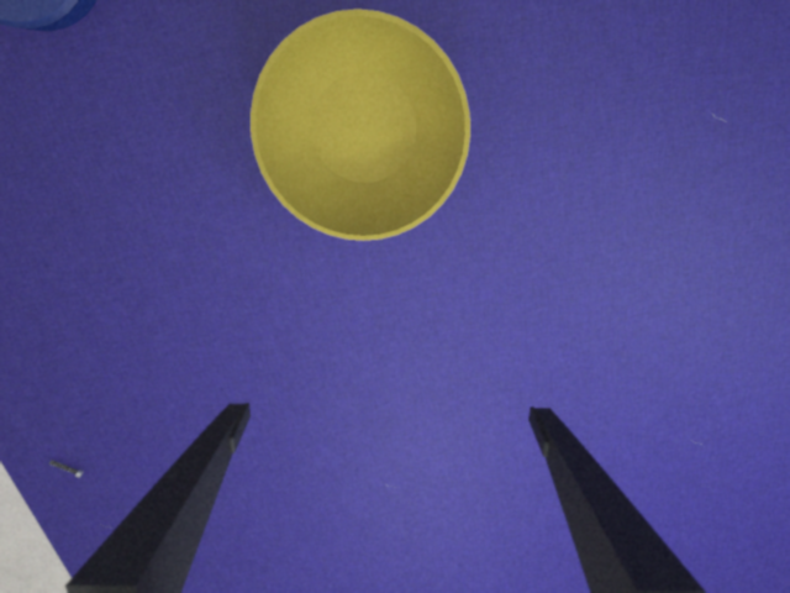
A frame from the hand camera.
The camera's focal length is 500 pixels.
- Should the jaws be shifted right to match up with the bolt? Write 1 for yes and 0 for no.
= 0
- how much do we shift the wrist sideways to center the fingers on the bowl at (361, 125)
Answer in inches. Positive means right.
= -0.8
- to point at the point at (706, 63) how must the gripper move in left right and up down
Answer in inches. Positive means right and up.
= (7.5, 4.7)
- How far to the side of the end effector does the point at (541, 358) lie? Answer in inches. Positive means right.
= 4.5
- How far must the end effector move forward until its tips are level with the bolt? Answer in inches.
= 7.2
